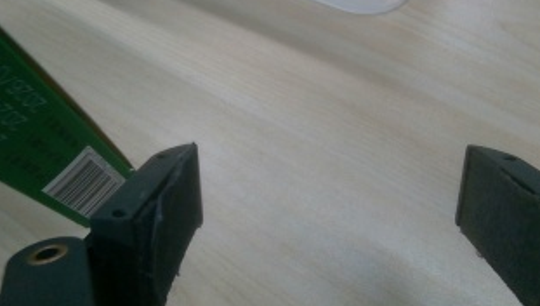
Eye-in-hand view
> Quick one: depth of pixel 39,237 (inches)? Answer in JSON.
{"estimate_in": 6.1}
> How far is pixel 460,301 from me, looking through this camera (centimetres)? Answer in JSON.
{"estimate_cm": 13.2}
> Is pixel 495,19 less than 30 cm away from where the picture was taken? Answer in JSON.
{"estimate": true}
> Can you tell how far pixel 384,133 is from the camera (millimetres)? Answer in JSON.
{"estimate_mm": 165}
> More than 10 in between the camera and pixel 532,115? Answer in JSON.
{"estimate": false}
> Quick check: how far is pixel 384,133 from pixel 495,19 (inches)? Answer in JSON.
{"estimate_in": 3.8}
